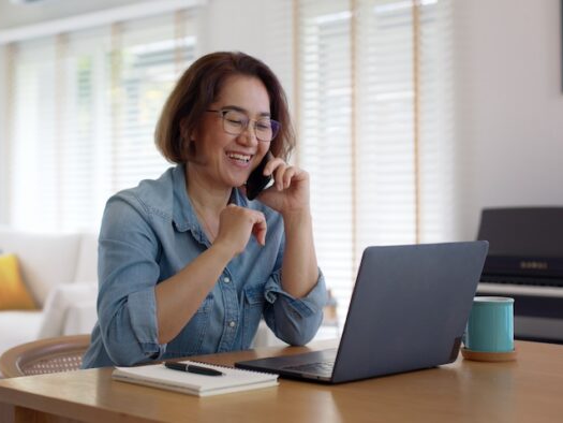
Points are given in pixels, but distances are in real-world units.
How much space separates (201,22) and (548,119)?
208cm

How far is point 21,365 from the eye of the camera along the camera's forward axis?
1.83m

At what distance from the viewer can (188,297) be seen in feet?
5.23

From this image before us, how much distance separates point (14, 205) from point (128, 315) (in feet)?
15.5

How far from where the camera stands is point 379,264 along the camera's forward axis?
4.22 ft

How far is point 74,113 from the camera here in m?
5.72

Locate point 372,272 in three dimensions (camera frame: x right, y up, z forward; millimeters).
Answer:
(125, -83, 1281)

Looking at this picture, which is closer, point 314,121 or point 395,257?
point 395,257

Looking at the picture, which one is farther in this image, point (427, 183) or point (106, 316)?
point (427, 183)

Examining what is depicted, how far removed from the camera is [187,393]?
120cm

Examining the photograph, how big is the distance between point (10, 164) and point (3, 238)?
1.08 m

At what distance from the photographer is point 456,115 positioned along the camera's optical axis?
402 cm

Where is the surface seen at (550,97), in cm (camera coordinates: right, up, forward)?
(108, 46, 375)

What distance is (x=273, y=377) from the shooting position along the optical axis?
1.29 metres

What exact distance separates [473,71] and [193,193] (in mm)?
2337

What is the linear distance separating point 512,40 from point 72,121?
2928 mm

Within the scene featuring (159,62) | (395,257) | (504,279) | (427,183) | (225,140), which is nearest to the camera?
(395,257)

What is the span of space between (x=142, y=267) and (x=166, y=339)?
13 cm

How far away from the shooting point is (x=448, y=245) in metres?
1.40

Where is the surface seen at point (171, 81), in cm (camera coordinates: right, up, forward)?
(-62, 74, 525)

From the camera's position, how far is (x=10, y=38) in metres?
5.99

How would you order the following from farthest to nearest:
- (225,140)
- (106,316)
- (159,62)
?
(159,62) > (225,140) > (106,316)

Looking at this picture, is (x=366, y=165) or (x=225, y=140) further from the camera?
(x=366, y=165)
